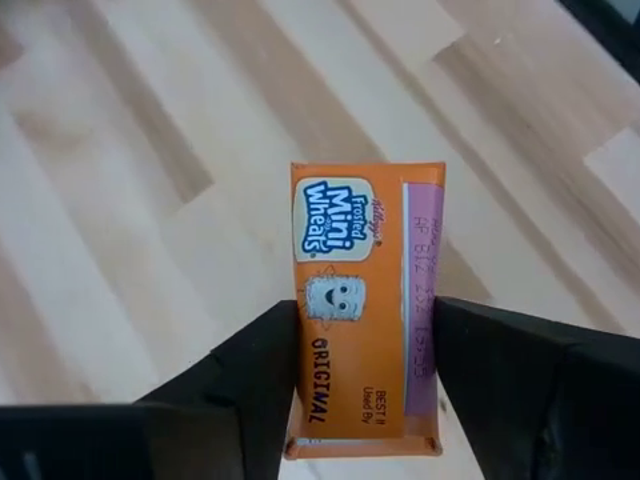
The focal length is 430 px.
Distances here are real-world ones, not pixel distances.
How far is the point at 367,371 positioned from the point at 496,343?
30 millimetres

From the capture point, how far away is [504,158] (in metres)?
0.242

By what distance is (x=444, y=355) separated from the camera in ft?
0.306

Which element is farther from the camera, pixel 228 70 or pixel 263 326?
pixel 228 70

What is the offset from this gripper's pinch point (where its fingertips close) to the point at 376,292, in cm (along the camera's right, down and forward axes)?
(0.2, -0.9, -1.4)

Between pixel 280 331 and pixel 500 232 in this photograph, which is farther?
pixel 500 232

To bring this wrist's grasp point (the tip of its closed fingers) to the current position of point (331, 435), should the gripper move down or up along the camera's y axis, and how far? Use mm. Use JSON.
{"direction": "down", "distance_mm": 22}

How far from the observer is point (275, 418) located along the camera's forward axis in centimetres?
7.6

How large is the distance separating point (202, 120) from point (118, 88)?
0.206 ft

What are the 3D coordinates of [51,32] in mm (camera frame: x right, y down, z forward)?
(-181, -140, 291)

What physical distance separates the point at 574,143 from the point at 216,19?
230 mm

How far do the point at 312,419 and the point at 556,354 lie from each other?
0.052 metres

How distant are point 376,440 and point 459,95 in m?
0.215

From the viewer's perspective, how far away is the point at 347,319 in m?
0.094

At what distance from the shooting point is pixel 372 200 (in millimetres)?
99

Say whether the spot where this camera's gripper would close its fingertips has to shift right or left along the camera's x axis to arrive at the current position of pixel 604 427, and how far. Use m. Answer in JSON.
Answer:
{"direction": "right", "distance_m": 0.021}

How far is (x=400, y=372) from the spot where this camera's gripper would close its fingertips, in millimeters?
19

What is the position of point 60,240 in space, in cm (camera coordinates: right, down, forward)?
(-15.9, 0.0, 26.4)

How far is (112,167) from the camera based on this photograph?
0.269 m

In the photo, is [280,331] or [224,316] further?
[224,316]

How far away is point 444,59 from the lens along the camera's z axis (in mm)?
256

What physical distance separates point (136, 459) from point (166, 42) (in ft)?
0.972

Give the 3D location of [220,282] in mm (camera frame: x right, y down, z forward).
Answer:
(-57, 24, 249)

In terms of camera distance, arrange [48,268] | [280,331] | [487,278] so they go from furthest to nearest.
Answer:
[48,268], [487,278], [280,331]

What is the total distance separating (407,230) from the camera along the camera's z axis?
9.8cm

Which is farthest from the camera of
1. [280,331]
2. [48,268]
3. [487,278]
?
[48,268]

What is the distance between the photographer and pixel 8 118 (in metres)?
0.283
